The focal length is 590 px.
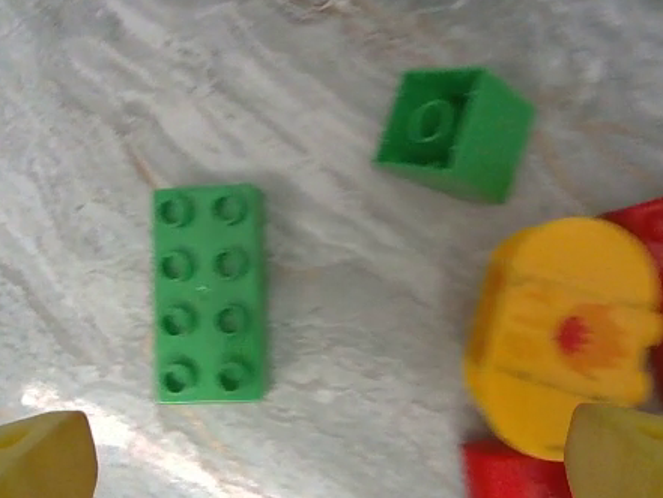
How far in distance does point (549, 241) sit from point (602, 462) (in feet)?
0.256

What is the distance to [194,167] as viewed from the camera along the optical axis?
19.4cm

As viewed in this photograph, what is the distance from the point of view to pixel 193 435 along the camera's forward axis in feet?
0.624

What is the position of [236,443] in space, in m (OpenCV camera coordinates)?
(-0.030, 0.061, 0.189)

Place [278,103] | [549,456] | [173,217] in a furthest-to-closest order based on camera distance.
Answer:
[278,103], [173,217], [549,456]

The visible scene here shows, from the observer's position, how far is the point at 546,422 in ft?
0.501

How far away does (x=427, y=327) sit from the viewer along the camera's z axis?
0.187 meters

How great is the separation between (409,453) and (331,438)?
0.081 ft

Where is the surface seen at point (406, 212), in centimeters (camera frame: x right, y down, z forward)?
(2.4, -1.2, 18.9)

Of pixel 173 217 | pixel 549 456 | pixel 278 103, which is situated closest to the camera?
pixel 549 456

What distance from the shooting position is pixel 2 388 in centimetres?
19.5

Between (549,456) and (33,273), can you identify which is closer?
(549,456)

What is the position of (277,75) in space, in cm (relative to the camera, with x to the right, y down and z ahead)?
(-1.8, -5.8, 19.3)

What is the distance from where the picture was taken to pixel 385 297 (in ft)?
0.617

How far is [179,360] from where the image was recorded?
170 mm

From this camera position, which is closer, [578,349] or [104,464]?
[578,349]

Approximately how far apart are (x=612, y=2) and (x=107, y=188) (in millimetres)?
178

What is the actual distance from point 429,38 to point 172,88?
8.8 cm

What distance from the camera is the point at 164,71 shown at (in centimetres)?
19.6

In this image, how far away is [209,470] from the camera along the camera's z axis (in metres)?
0.189

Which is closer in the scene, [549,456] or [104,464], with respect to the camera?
[549,456]

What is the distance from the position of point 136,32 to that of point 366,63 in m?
0.080

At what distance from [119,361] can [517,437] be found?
12.4 centimetres
